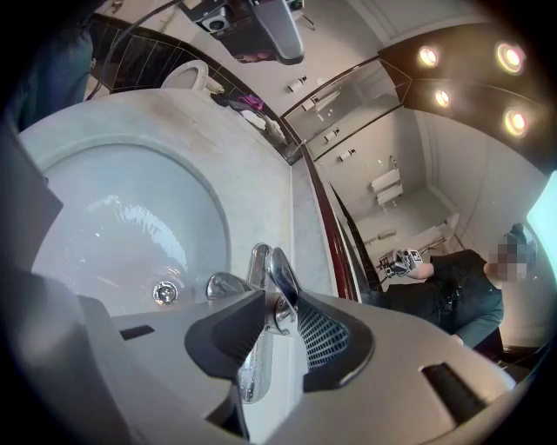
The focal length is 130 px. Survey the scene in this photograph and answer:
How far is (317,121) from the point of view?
3.298ft

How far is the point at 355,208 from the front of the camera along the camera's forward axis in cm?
156.8

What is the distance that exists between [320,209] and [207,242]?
0.960ft

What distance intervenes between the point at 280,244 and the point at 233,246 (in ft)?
0.432

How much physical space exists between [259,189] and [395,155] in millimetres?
1566

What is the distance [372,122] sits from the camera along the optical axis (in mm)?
879

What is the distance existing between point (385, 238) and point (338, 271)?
161.8cm

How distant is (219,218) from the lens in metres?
0.218

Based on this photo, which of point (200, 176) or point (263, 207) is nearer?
point (200, 176)

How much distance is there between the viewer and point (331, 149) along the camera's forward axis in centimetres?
113.7

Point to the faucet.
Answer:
[277,281]

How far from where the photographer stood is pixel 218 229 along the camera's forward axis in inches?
8.19

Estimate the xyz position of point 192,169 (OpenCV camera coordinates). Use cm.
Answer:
(-16.5, -10.4, 21.3)

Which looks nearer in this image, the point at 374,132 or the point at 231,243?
the point at 231,243

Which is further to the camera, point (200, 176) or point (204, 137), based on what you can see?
point (204, 137)

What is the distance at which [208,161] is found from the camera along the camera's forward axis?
0.254 m

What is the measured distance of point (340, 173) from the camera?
1283 millimetres

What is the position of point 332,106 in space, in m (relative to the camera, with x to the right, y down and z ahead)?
(0.467, -1.067, 0.901)
